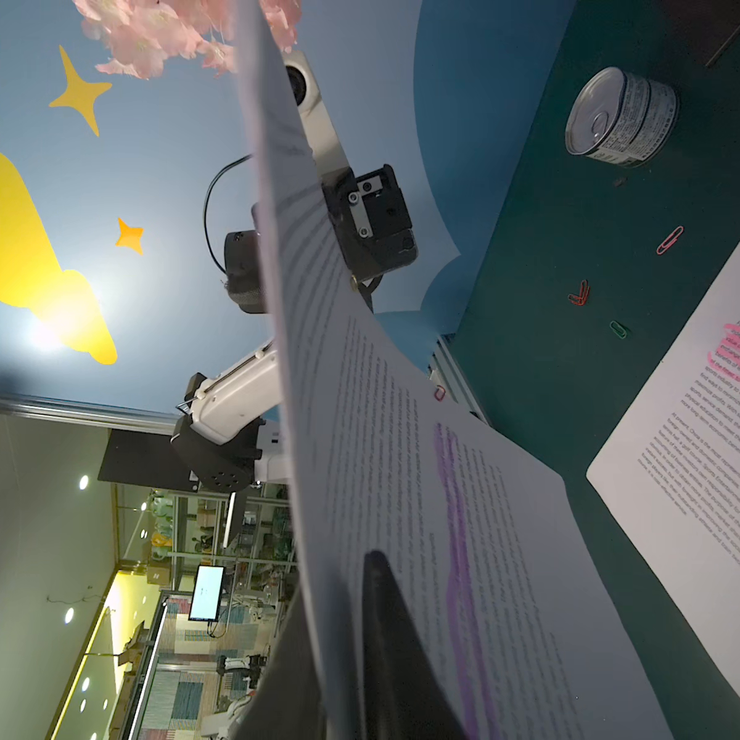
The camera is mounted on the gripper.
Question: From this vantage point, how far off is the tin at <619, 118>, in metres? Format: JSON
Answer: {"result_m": 0.393}

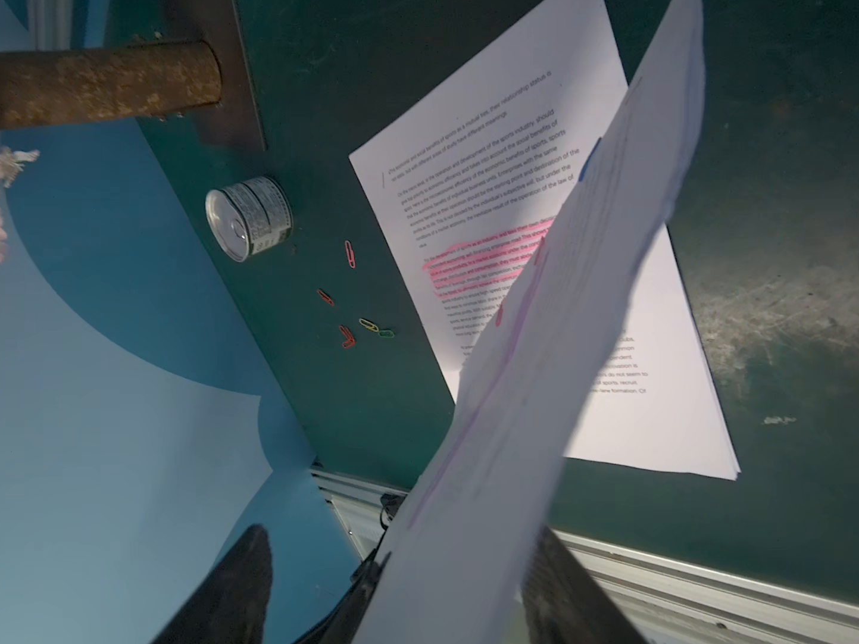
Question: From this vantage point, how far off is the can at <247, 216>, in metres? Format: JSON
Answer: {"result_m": 0.419}

